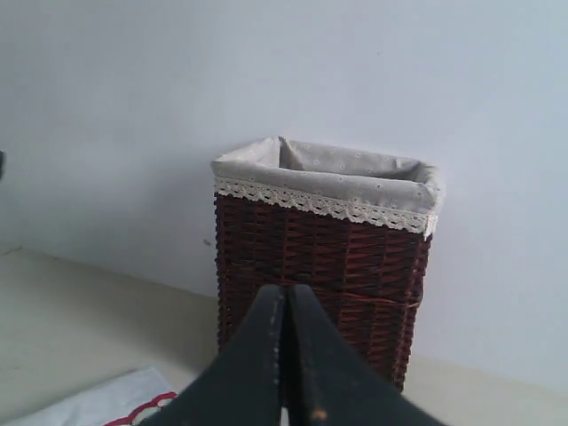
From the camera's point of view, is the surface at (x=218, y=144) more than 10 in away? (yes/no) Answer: yes
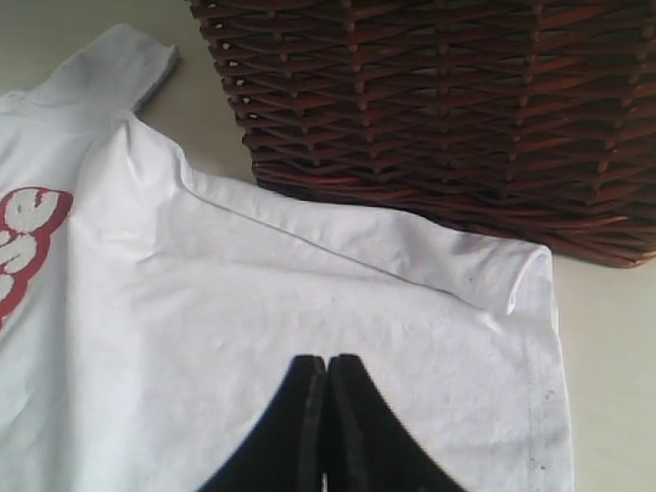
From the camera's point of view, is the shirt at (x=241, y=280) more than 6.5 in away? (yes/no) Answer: yes
